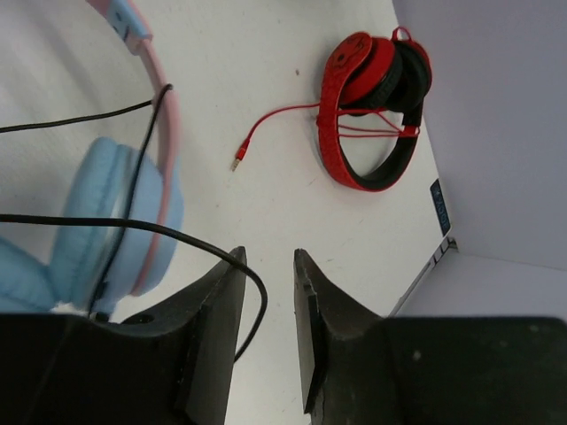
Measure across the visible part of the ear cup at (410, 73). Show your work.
Physical span ≈ 7.5 cm
Endpoints: (405, 112), (414, 47)
Span in pixels = √((414 − 405)² + (112 − 47)²) = 66 px
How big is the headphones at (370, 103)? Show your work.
Physical span ≈ 16.5 cm
Endpoints: (350, 186), (387, 39)
Span in pixels = √((387 − 350)² + (186 − 39)²) = 152 px
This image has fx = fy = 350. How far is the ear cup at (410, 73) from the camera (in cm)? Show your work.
Distance from the camera = focal length × physical span / span in pixels = 350 × 7.5 / 66 = 39.8 cm
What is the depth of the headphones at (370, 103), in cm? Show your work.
Distance from the camera = focal length × physical span / span in pixels = 350 × 16.5 / 152 = 38.0 cm
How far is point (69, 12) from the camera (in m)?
0.258
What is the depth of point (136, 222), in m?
0.151
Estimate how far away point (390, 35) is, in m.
0.493
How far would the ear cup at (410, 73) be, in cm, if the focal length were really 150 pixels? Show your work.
Distance from the camera = focal length × physical span / span in pixels = 150 × 7.5 / 66 = 17.0 cm
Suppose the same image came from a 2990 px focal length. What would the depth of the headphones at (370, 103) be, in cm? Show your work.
Distance from the camera = focal length × physical span / span in pixels = 2990 × 16.5 / 152 = 324.6 cm
